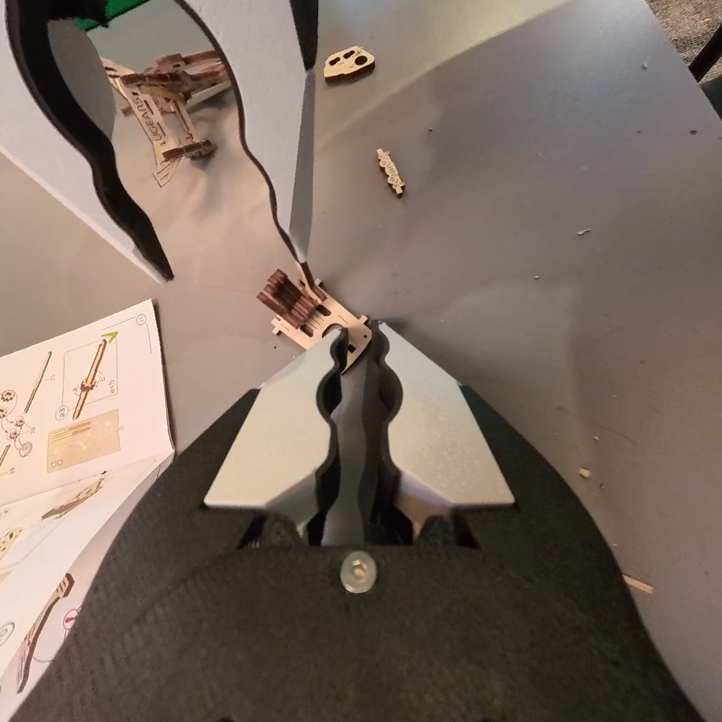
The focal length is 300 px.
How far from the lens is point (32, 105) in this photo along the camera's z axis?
74 mm

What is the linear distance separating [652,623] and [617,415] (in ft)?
0.248

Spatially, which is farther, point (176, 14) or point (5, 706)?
point (176, 14)

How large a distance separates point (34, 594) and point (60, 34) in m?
0.164

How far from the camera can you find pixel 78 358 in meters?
0.176

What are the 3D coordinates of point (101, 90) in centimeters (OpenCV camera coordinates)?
(-9.1, -9.4, 10.6)

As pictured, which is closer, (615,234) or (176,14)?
(615,234)

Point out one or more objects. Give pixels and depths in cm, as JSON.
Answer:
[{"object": "small flat wooden plate", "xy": [340, 318], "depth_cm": 15.4}, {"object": "table", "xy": [547, 273], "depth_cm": 14.6}, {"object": "open instruction booklet", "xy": [78, 410], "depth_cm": 16.6}, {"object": "short wooden strip", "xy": [392, 172], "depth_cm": 16.7}, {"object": "partly built wooden model", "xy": [172, 109], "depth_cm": 18.3}]

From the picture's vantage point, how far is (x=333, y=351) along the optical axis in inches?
4.50

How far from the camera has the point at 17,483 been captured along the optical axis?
6.23 inches

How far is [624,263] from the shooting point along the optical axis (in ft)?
0.465

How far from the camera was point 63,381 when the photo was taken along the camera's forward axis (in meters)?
0.173

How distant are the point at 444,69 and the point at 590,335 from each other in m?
0.179

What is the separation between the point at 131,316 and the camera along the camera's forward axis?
6.95 inches

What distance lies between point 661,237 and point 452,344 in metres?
0.109

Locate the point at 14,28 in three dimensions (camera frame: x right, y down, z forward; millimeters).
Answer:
(-75, -72, 66)

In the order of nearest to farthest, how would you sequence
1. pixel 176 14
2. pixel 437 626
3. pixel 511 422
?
pixel 437 626, pixel 511 422, pixel 176 14

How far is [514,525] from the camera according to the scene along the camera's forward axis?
0.194 feet
